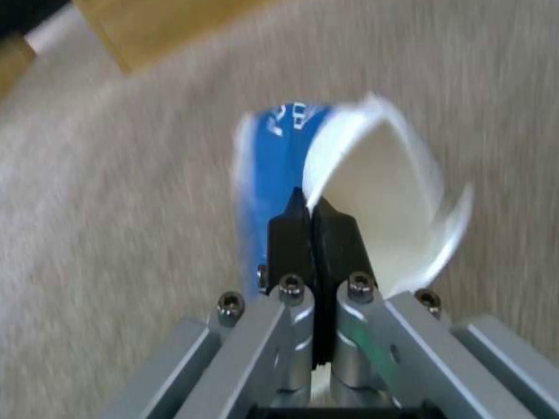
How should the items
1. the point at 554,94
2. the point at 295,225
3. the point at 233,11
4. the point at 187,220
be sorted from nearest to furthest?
the point at 295,225
the point at 554,94
the point at 187,220
the point at 233,11

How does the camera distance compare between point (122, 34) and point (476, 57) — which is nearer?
point (476, 57)

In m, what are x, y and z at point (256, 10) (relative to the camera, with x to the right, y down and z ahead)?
(-0.032, -0.204, 0.412)

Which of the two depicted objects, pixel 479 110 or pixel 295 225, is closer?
pixel 295 225

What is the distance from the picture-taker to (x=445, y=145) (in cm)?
21.2

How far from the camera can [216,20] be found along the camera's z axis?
1.419 feet

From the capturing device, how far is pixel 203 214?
0.279 metres

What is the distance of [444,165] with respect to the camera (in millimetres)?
204

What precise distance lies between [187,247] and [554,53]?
0.299m

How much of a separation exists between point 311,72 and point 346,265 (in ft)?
0.776

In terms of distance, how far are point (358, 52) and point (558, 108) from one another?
0.523ft

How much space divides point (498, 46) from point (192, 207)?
0.902 ft

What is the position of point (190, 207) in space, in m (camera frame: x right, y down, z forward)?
(-0.085, -0.002, 0.291)

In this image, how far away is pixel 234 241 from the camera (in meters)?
0.249

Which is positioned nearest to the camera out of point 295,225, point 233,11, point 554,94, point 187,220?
point 295,225

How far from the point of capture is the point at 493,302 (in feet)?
0.522

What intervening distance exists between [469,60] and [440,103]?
0.039m

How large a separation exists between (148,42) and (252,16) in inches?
7.00

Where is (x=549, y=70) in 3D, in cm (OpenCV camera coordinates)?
(18.3, -7.1, 20.3)

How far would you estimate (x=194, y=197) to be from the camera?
0.296m

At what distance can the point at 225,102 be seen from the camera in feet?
1.139

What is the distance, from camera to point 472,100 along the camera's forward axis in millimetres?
219

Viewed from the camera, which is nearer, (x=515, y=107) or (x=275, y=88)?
(x=515, y=107)
